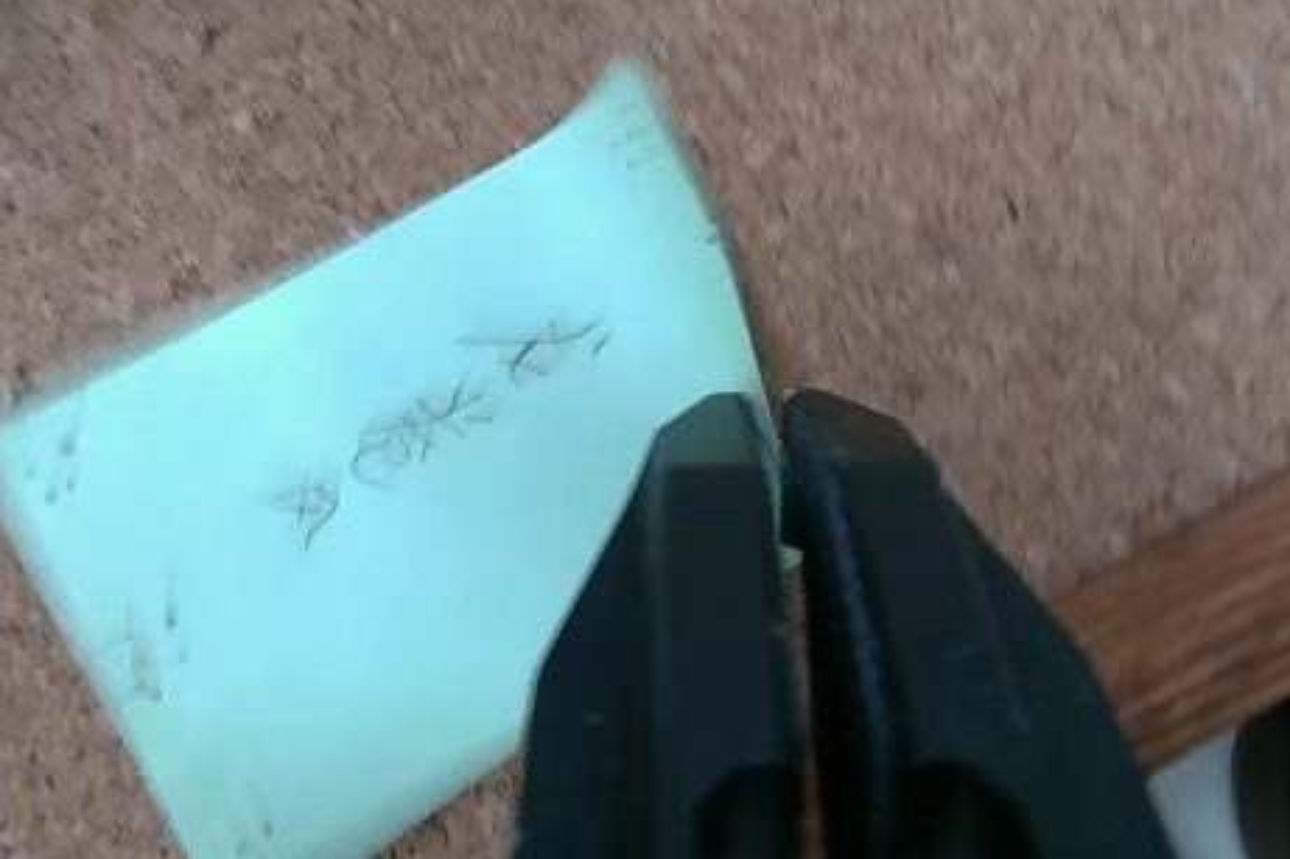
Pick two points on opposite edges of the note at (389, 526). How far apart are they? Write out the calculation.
Actual span ≈ 7.1 cm
Edge pixels: (98, 694), (746, 323)
Apparent span = √((746 - 98)² + (694 - 323)²) = 747 px
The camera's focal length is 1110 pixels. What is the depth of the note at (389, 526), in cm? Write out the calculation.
Depth = focal length × actual span / apparent span = 1110 × 7.1 / 747 = 10.6 cm
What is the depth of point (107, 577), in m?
0.105
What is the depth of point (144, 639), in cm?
10.4
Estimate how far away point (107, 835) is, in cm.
10.1
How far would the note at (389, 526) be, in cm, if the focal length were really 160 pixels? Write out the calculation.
Depth = focal length × actual span / apparent span = 160 × 7.1 / 747 = 1.5 cm
